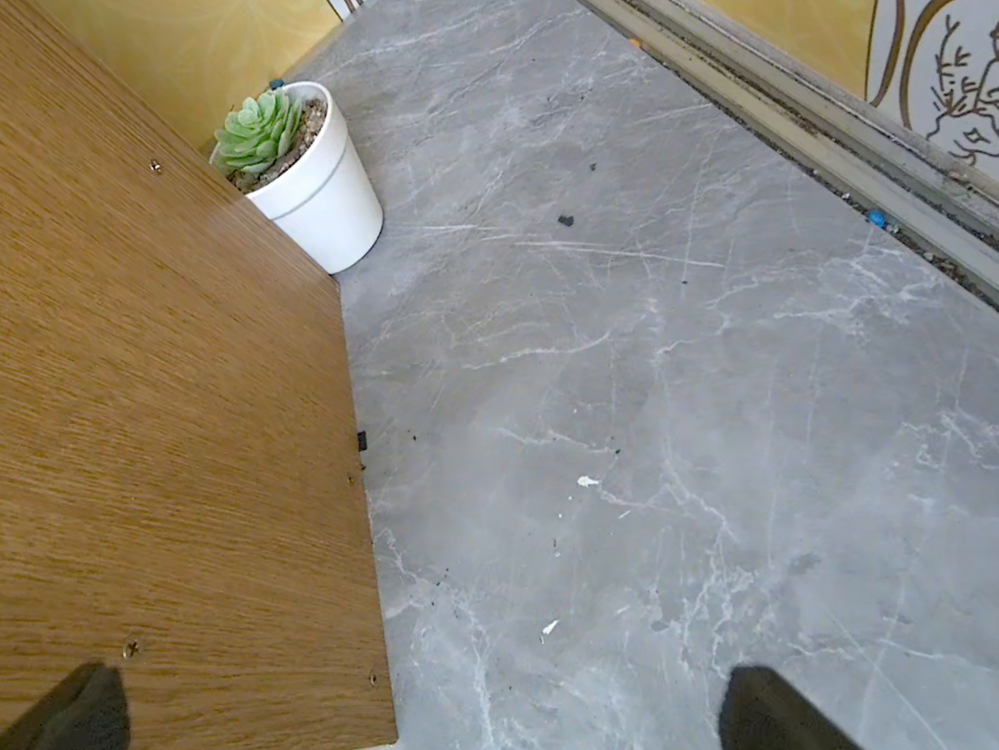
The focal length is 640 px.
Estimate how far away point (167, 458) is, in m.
0.237
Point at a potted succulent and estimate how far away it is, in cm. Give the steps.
Position in the image: (288, 156)
Opposite edges: (243, 102), (379, 233)
Apparent size = √((379 - 243)² + (233 - 102)²) = 189 px
Physical size ≈ 11.6 cm
Distance = focal length · physical size / apparent size = 640 · 11.6 / 189 = 39.3 cm
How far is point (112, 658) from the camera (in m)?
0.188
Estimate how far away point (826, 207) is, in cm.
33.3
